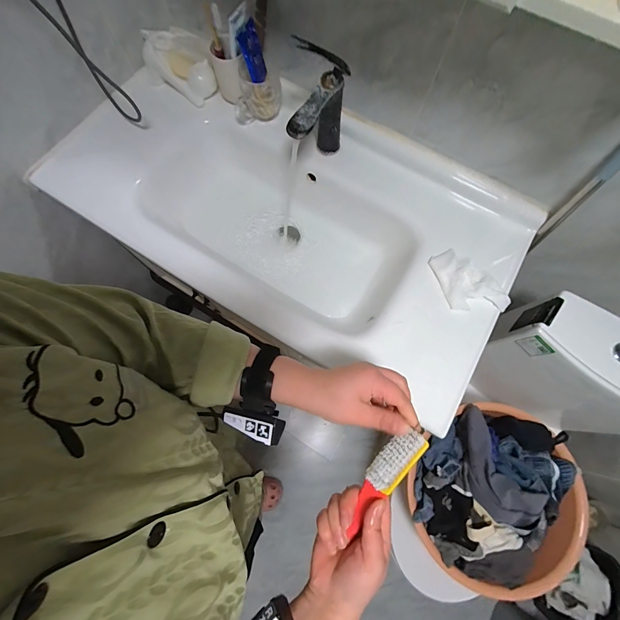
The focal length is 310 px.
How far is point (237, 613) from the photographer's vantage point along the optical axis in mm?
280

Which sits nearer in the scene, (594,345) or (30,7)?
(30,7)

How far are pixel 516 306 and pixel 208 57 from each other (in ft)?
3.062

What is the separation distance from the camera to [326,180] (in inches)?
27.32

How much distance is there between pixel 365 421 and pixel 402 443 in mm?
49

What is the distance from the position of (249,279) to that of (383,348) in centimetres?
29.2

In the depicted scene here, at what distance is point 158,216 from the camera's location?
70.2 centimetres

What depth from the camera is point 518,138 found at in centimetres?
51.5

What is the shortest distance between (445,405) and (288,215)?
531 mm

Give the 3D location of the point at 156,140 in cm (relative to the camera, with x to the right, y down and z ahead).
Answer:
(-34.2, -37.8, 68.1)

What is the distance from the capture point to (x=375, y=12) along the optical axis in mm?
500

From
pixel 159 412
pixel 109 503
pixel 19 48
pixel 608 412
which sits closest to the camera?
pixel 109 503

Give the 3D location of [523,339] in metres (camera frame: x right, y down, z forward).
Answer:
(0.437, 0.061, 0.628)

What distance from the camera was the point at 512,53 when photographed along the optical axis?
42.8cm

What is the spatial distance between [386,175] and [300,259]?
0.865 feet

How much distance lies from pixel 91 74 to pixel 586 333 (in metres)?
1.058

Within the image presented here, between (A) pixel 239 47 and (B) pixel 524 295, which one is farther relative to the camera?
(B) pixel 524 295

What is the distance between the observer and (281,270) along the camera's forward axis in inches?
28.76

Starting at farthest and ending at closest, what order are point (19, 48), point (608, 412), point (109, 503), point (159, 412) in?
point (608, 412) > point (19, 48) > point (159, 412) > point (109, 503)

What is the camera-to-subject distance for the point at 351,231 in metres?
0.717

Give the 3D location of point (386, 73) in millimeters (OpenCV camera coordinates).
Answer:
(137, -424, 548)

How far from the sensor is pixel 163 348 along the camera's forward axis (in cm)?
32.4

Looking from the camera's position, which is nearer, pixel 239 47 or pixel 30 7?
pixel 30 7
